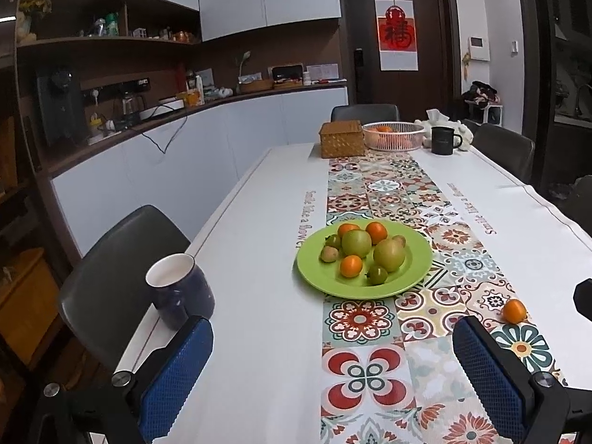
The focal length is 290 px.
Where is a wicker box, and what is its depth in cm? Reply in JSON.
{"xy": [339, 138], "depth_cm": 98.9}
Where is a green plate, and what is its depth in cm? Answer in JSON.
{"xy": [321, 275], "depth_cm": 43.9}
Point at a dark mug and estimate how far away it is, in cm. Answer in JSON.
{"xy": [181, 292], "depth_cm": 33.7}
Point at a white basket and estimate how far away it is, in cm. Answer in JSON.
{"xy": [405, 136], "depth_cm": 100.0}
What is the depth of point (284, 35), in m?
1.859
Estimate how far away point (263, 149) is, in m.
2.062
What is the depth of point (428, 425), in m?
0.233
